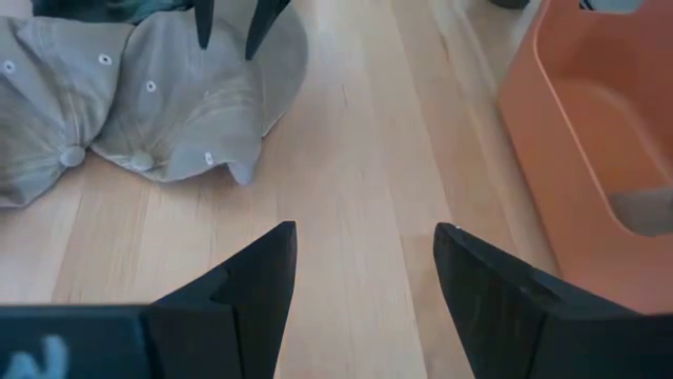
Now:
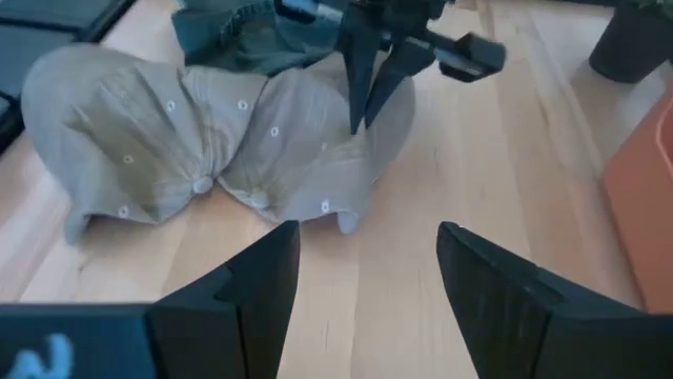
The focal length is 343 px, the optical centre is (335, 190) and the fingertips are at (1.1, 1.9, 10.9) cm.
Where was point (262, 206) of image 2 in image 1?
[146, 168]
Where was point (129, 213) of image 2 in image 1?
out of view
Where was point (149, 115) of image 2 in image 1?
out of view
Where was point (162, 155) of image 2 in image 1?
[13, 128]
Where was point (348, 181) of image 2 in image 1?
[231, 129]
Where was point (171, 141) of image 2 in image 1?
[23, 110]
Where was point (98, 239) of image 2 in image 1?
out of view
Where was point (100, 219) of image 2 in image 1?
out of view
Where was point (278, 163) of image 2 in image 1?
[162, 120]
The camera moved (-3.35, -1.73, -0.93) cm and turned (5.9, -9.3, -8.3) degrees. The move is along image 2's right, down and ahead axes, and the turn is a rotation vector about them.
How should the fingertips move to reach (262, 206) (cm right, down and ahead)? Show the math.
Match in image 1: (146, 168)
Lens distortion: small
With the camera's turn undone = (146, 168) rotated by (-5.9, 9.3, 8.3) degrees = (216, 182)
Disparity in x = 216 - 262 = -46 px
Pixels from centre = 216 - 335 = -119 px
Depth = (focal length * move right - pixels from centre * move ahead) / disparity = (343 * (-3.35) - (-119) * (-0.93)) / (-46) = (-1149.05 - 110.67) / (-46) = -1259.72 / (-46) = 27.4 cm
Right of the camera = (x - centre x) * depth / focal length = (262 - 335) * 27.4 / 343 = -5.8 cm
Down from the camera = (y - centre y) * depth / focal length = (206 - 190) * 27.4 / 343 = 1.3 cm
From the fingertips = (right, down, depth) - fingertips = (-5.8, 1.3, 27.4) - (1.1, 1.9, 10.9) = (-6.9, -0.6, 16.5) cm
Between the fingers? no
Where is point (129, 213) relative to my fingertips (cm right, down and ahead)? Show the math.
Match in image 1: out of view, so can't triangulate
Depth by eye: about 25.7 cm
Right of the camera: about -15.6 cm
Down from the camera: about 1.7 cm
From the fingertips = (right, down, depth) - fingertips = (-15.6, 1.7, 25.7) - (1.1, 1.9, 10.9) = (-16.7, -0.2, 14.8) cm
Between the fingers? no
